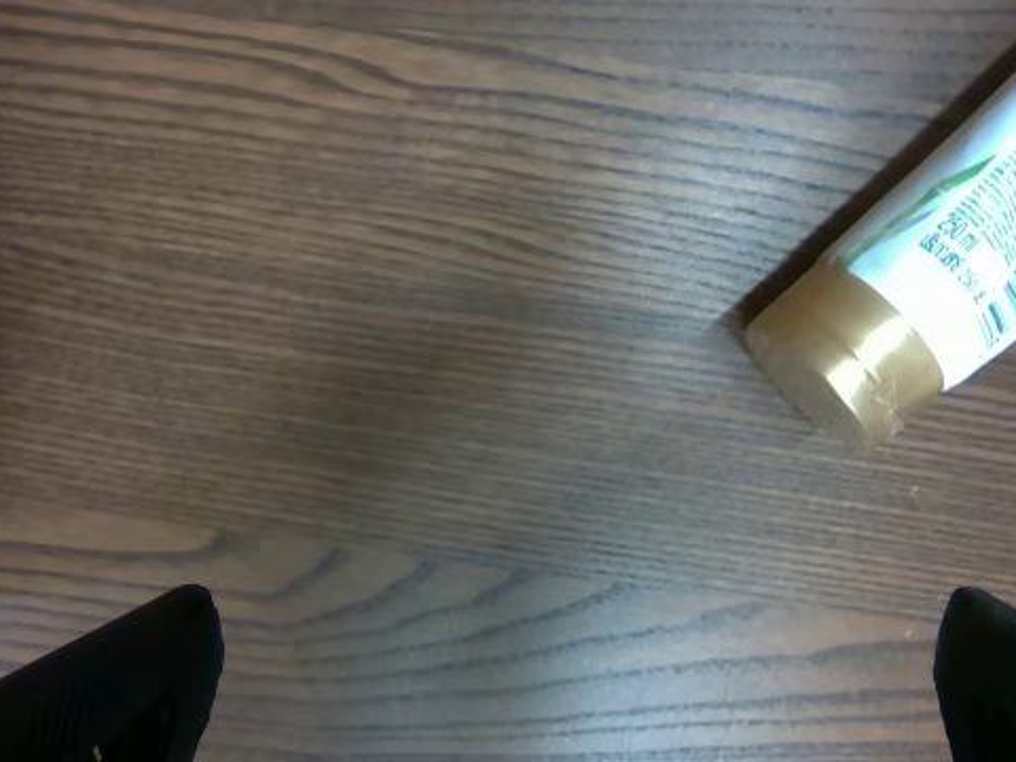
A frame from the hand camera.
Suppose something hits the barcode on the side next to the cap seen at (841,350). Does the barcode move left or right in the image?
right
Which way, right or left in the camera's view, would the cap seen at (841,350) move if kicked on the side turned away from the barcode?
right
